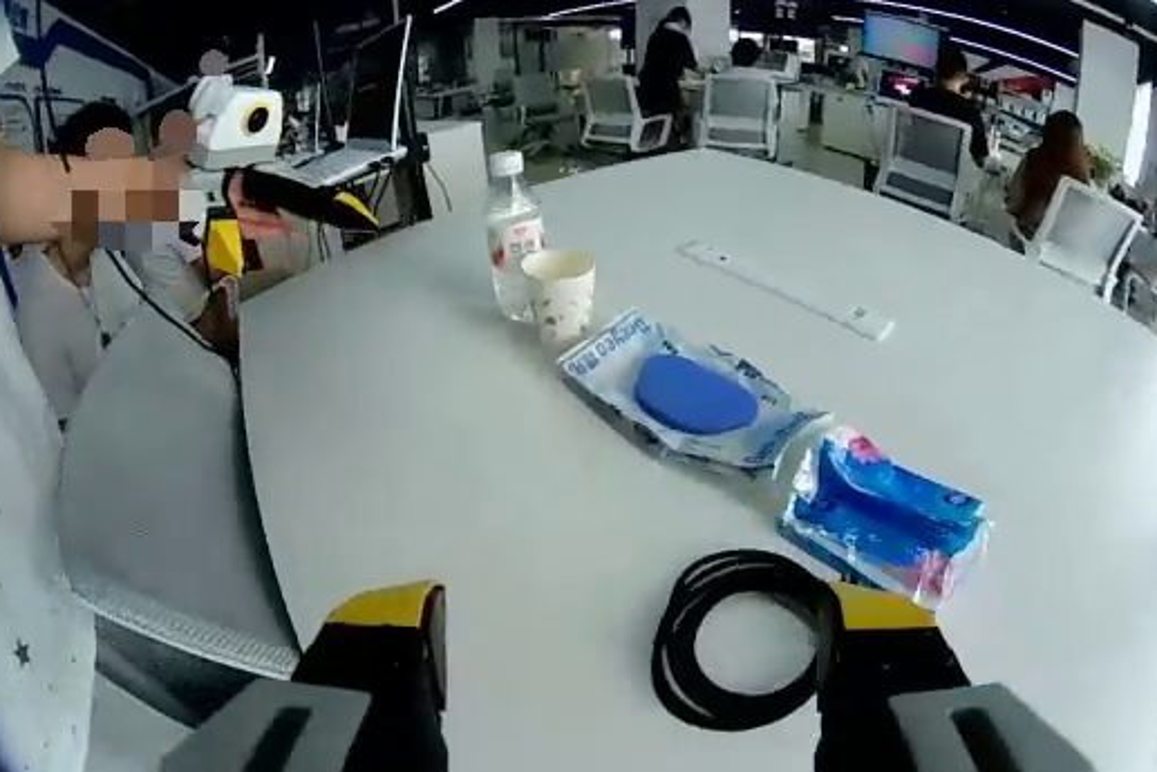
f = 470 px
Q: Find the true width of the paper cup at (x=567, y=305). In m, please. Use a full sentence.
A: Width-wise, the paper cup at (x=567, y=305) comes in at 0.055 metres.
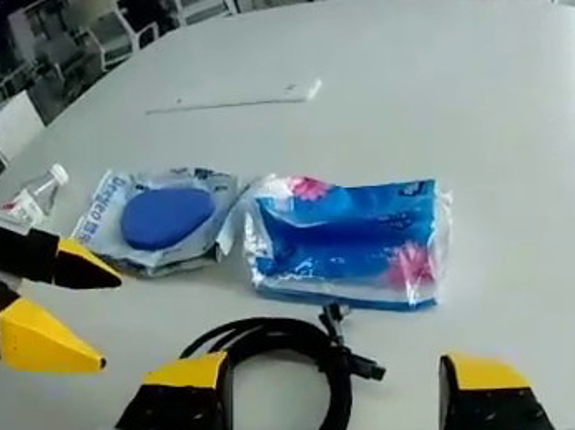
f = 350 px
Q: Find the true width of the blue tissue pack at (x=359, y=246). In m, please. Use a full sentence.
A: Width-wise, the blue tissue pack at (x=359, y=246) comes in at 0.142 metres.
